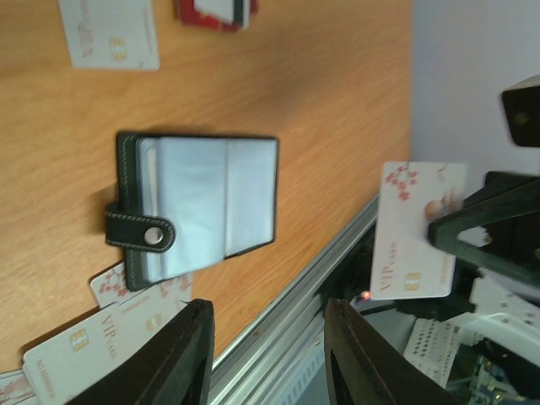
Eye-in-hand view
### How far is the white card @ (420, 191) from the closed-fingertip point along each camera axis (x forward, y left, z up)? Report x, y, z in cm, measured from the fingertips.
(9.8, -8.9, 3.9)

